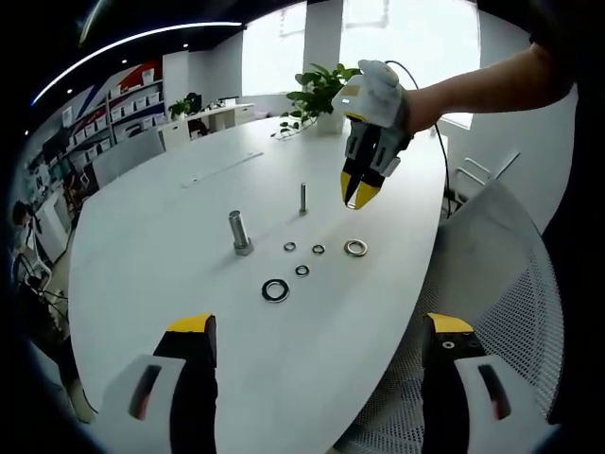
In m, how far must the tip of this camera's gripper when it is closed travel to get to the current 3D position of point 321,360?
0.092

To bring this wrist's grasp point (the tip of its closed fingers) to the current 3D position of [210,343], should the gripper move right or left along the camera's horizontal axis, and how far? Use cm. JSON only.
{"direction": "left", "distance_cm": 5.3}

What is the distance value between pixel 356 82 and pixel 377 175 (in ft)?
0.398

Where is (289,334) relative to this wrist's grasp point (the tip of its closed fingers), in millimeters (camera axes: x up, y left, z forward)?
(-52, 29, 79)

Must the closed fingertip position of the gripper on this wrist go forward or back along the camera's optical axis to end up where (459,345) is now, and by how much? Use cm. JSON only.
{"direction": "back", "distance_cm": 5.2}

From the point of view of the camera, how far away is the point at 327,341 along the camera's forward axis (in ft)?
0.621

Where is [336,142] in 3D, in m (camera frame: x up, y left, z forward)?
(0.369, -0.092, 0.765)

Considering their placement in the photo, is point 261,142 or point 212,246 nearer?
point 212,246

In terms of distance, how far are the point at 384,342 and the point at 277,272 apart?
6.33 inches

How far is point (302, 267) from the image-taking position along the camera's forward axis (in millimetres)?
268

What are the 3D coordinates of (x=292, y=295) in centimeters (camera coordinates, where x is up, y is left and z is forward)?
(-7.8, 2.6, 23.4)

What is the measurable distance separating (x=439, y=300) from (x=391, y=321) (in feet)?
0.283

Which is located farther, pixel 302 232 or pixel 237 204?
pixel 237 204

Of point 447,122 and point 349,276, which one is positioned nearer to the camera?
point 349,276

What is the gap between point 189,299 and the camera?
0.215 m

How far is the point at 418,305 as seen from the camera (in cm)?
22.4

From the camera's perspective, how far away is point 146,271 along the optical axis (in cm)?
23.6

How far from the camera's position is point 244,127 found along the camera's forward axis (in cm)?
104.1

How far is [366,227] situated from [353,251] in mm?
68

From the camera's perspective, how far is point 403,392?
0.137m

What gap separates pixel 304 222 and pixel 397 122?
0.219m

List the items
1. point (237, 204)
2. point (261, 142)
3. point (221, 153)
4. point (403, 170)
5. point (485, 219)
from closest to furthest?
point (485, 219) < point (237, 204) < point (403, 170) < point (221, 153) < point (261, 142)

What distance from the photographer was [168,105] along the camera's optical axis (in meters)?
2.713

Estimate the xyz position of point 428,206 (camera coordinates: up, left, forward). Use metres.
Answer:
(0.058, -0.267, 0.408)

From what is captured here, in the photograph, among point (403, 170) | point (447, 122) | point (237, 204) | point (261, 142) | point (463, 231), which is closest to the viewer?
point (463, 231)

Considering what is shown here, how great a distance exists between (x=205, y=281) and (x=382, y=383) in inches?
9.84

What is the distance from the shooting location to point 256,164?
0.555 metres
